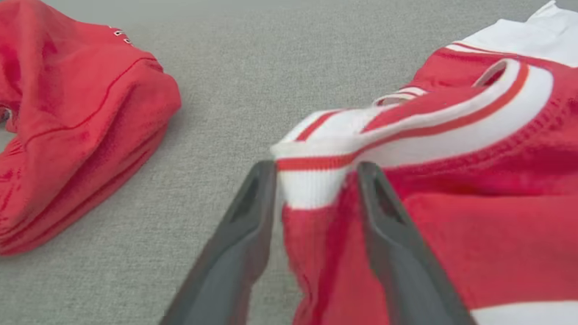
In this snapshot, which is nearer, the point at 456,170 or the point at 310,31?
the point at 456,170

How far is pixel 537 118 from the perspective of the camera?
0.15 m

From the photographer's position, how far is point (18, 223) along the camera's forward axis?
193 millimetres

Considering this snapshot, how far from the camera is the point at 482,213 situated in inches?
5.41

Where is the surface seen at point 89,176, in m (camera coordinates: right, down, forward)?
(-0.110, 0.008, 0.212)

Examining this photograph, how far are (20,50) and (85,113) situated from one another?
6.6cm

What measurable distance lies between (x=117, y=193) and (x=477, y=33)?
10.43 inches

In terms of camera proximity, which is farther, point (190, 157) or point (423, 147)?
point (190, 157)

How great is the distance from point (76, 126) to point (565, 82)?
9.83 inches

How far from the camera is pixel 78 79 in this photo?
0.766 feet

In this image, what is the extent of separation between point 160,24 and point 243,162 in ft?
0.78

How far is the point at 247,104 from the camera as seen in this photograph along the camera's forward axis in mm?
260

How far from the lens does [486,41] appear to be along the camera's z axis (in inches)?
9.28

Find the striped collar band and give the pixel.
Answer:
[418,127]

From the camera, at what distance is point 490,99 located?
14.3 centimetres

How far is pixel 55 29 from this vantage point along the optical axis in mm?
289

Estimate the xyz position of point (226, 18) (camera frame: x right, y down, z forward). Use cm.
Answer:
(-6.2, -14.6, 36.6)

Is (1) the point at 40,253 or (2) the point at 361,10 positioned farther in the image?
(2) the point at 361,10
